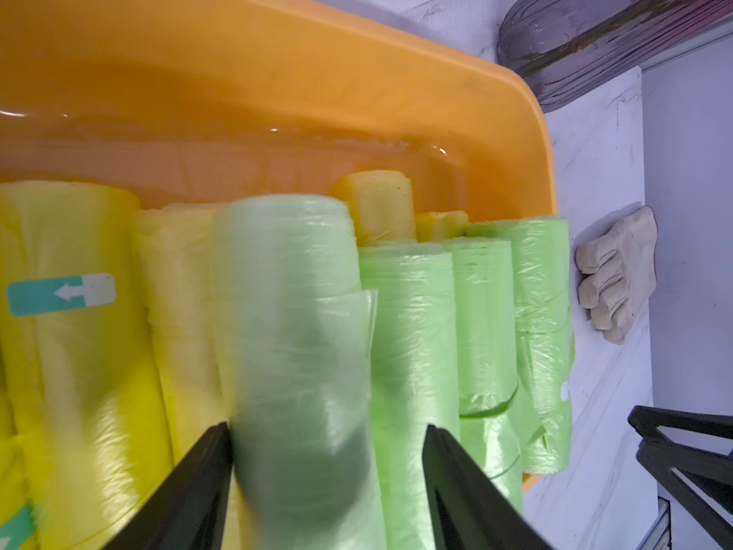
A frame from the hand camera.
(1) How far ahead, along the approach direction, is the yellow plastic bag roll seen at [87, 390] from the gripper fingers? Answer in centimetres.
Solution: 1.2 centimeters
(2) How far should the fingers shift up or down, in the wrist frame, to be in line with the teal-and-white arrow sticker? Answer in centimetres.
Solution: 3.8 centimeters up
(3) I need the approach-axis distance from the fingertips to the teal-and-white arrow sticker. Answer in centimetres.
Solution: 2.2 centimeters
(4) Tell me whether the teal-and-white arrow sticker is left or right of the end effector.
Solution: Left
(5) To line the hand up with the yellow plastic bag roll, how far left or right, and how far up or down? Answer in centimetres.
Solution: 8.5 centimeters to the left and 0.9 centimeters up
